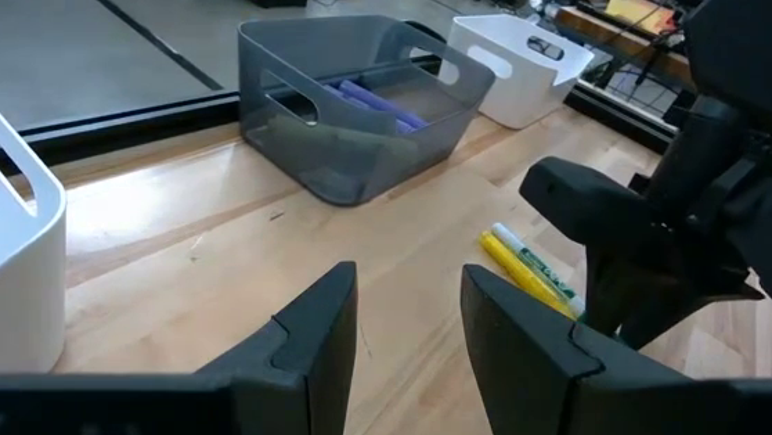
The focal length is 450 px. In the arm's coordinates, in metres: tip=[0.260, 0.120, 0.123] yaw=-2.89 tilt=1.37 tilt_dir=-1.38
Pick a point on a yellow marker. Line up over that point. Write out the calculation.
Yellow marker: at (489, 238)
Going straight down, the gripper lands: below the picture
Gap right in the picture ~ 0.107 m
Gap up in the picture ~ 0.189 m
Picture right, in the arm's axes = (cos(yaw), sin(yaw)) = (cos(-2.89), sin(-2.89)) = (-0.969, -0.249)
Picture up, in the arm's axes = (-sin(yaw), cos(yaw)) = (0.249, -0.969)
Move = gap right * picture right + gap up * picture up = 0.107 * (-0.969, -0.249) + 0.189 * (0.249, -0.969) = (-0.057, -0.210) m
Target = tip + move = (0.260, 0.120) + (-0.057, -0.210) = (0.203, -0.090) m
Distance to move = sqrt((-0.057)**2 + (-0.210)**2) = 0.218 m
Lined up to begin with (within 0.02 m)? 0.218 >= 0.02, so no
